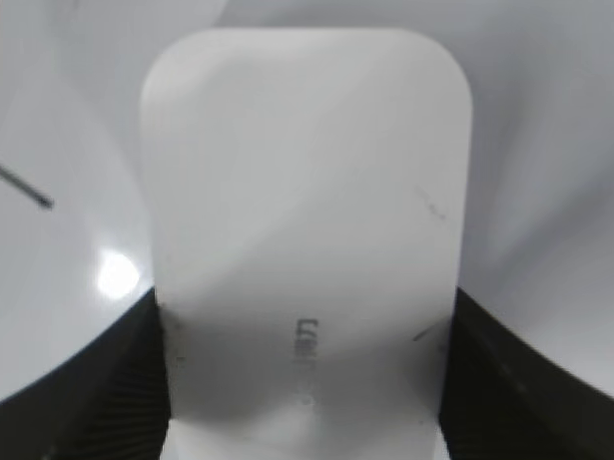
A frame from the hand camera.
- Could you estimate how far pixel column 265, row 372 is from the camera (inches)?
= 4.0
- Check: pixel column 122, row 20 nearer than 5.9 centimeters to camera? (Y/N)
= N
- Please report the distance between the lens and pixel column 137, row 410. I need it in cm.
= 8.9
